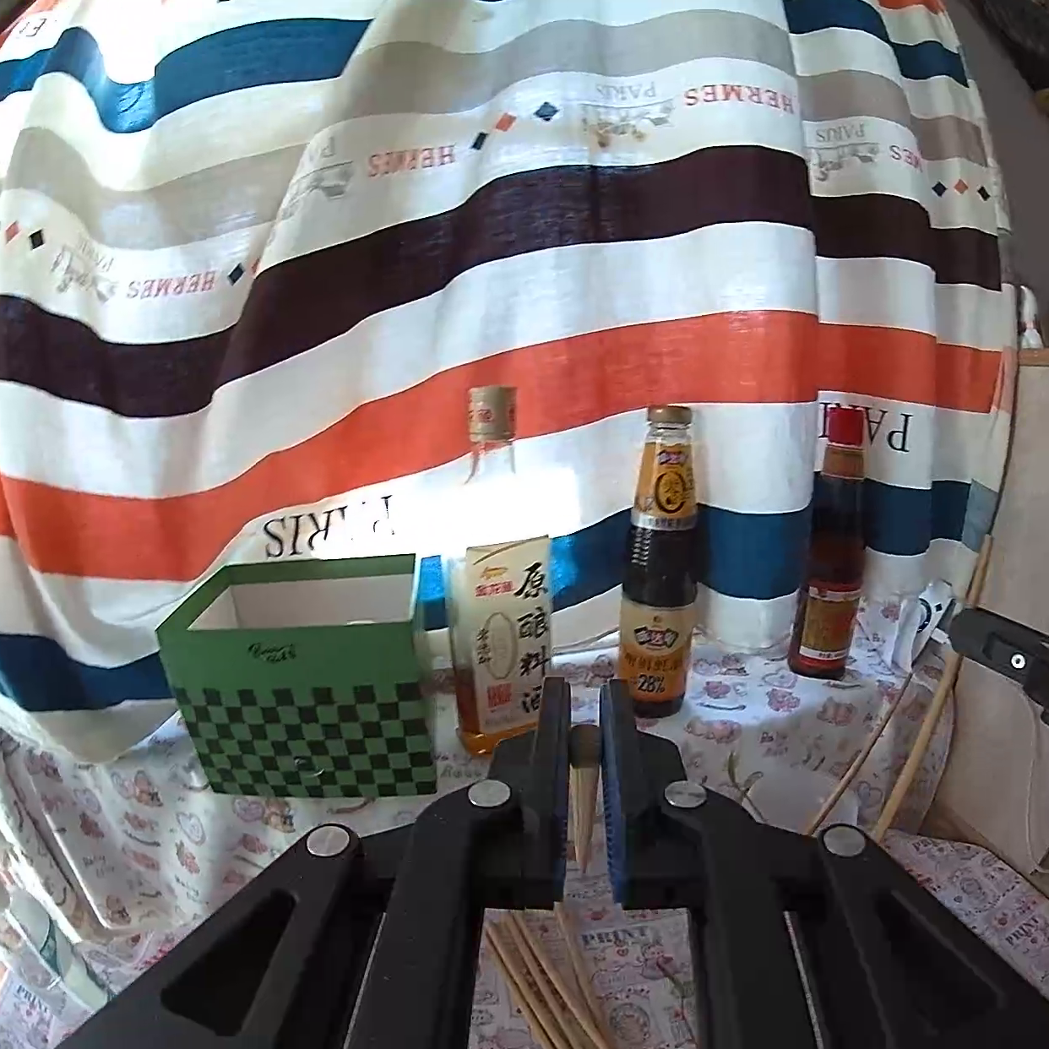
(1) If someone pokes the right side of the dark sauce bottle at x=661, y=587 from the camera's perspective, does it slide closer or farther with respect to the cooking wine bottle at x=501, y=621?
[A] farther
[B] closer
Solution: [B]
(2) Would it be wrong to deny that the dark sauce bottle at x=661, y=587 is to the left of the cooking wine bottle at x=501, y=621, from the camera's perspective?
[A] no
[B] yes
Solution: [A]
